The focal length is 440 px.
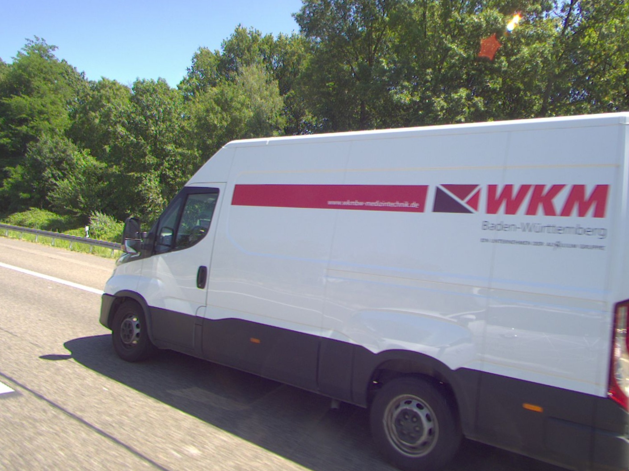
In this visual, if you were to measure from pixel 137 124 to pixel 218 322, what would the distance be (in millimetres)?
47396

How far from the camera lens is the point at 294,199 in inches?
161

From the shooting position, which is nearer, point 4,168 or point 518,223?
point 518,223

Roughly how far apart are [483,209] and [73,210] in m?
48.9

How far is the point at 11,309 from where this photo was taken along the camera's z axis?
7415 millimetres

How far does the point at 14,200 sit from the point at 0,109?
45.4 feet

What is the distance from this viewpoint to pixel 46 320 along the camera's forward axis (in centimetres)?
683

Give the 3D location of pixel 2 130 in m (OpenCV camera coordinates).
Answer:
(-40.20, -13.04, 62.46)

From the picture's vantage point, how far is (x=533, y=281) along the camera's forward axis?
2.77m

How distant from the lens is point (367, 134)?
3835 mm

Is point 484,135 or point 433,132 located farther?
point 433,132

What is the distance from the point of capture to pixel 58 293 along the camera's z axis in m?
9.56

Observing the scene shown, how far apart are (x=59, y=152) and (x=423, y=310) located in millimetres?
66957

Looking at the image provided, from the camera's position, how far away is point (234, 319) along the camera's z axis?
4269 mm

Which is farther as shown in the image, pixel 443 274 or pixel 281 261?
pixel 281 261

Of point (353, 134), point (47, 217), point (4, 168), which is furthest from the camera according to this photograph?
point (4, 168)

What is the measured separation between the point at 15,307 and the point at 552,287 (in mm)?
8048

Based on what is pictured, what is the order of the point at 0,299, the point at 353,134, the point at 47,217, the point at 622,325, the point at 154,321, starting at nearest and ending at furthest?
the point at 622,325
the point at 353,134
the point at 154,321
the point at 0,299
the point at 47,217

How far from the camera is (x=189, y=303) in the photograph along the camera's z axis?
15.1 feet

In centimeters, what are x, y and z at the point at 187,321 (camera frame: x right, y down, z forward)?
(-127, 84, 459)

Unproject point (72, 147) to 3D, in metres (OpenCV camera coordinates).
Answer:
(-30.56, -10.61, 60.27)

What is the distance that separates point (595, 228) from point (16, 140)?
73.6 m

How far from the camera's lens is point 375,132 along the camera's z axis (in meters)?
3.76
